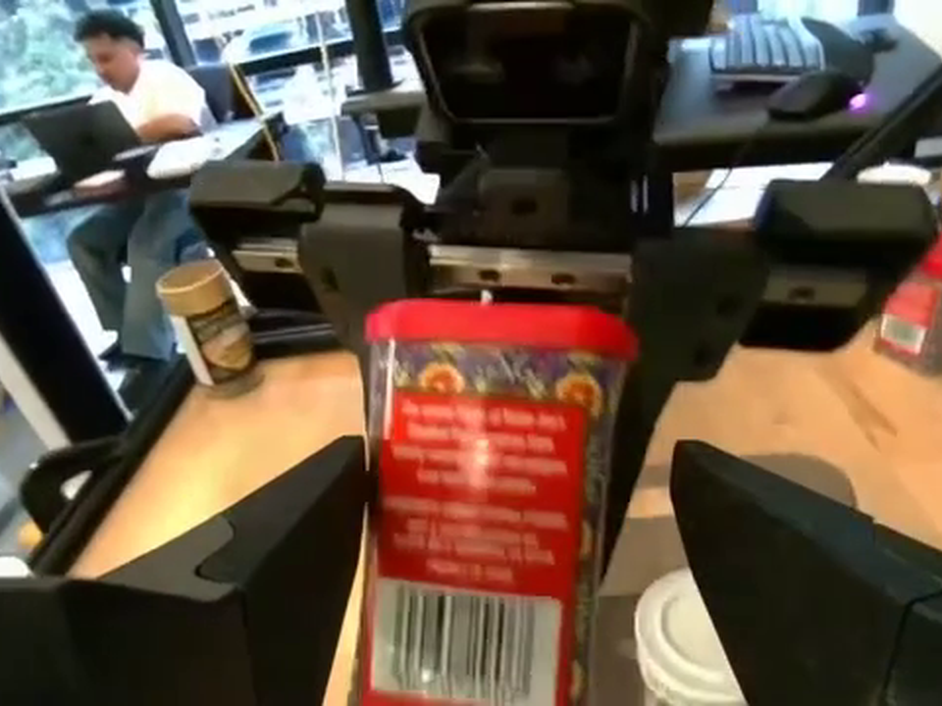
Vertically in the frame, which direction is the white-lidded jar located at (683,665) from the red boxy packet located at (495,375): down or up? Format: JSON
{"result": "down"}
Relative to the red lid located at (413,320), tell me if the tan-brown-lidded jar located at (195,287) is right or left in the image. Format: JSON
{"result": "left"}
If the fingers spread to 30 millimeters, is the tan-brown-lidded jar located at (195,287) narrow enough for them? Format: JSON
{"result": false}
How does the red lid compare with the tan-brown-lidded jar located at (195,287) in distance from the camera? Answer farther or closer. Format: JSON
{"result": "closer"}
From the camera's view, to reach the white-lidded jar located at (683,665), which way must the red boxy packet travel horizontally? Format: JSON
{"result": "right"}
